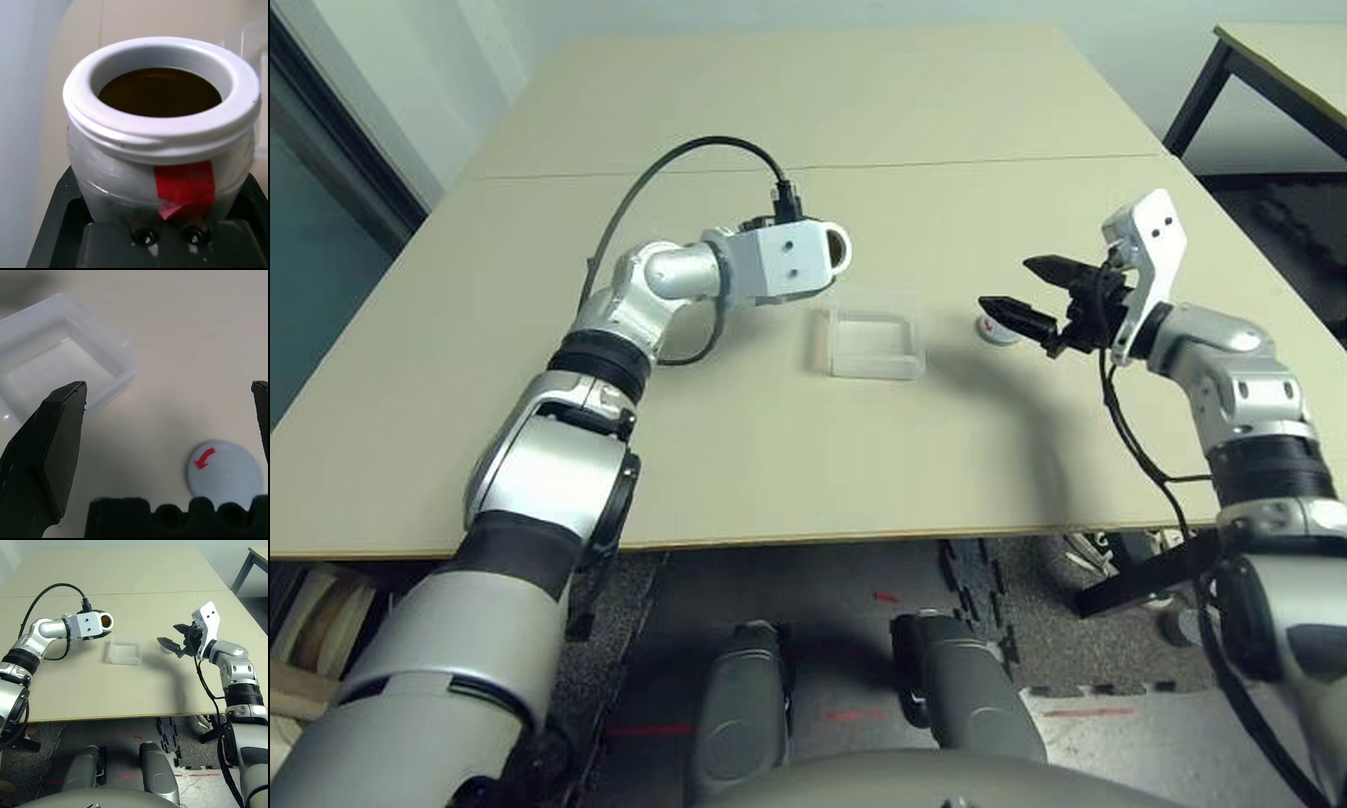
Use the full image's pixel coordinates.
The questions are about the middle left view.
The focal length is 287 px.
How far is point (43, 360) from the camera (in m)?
0.275
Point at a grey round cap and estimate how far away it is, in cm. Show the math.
Pixel: (224, 469)
Opposite edges: (185, 473), (262, 475)
Apparent size = sqrt((262 - 185)^2 + (475 - 473)^2) = 77 px
Real size: about 5.0 cm
Depth = focal length * real size / apparent size = 287 * 5.0 / 77 = 18.6 cm
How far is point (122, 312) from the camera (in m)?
0.314
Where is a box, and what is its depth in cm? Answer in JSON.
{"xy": [52, 356], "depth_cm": 27.9}
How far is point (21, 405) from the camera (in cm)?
23.7
